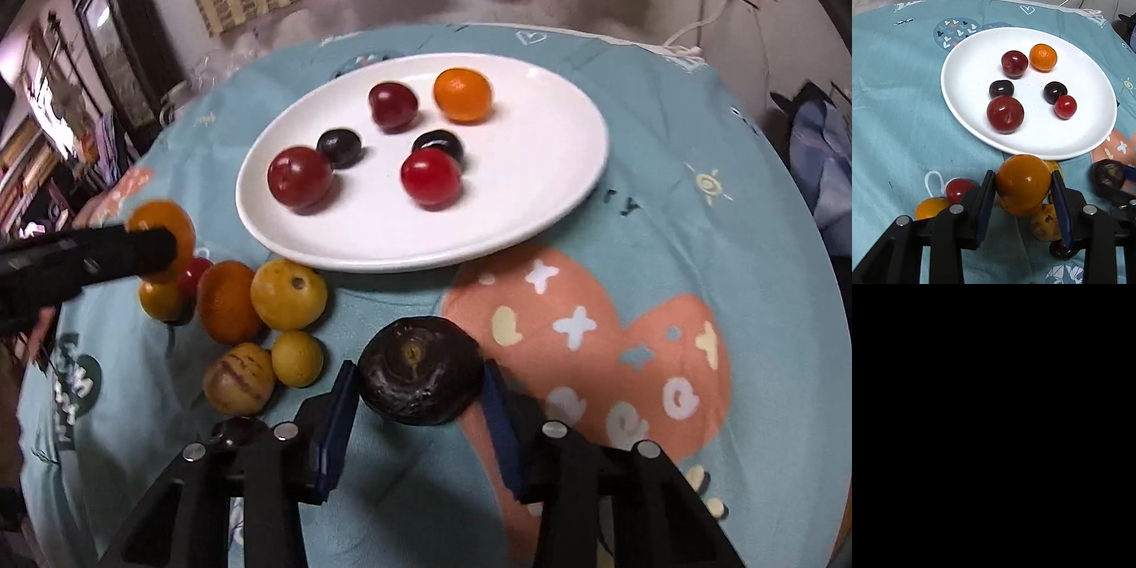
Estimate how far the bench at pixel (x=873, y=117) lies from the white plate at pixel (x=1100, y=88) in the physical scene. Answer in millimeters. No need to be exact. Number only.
347

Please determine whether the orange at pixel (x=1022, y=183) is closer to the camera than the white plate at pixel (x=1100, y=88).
yes

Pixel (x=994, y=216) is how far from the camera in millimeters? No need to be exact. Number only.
179

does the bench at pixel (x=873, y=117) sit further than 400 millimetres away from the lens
no

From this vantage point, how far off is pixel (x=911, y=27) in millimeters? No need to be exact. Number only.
311

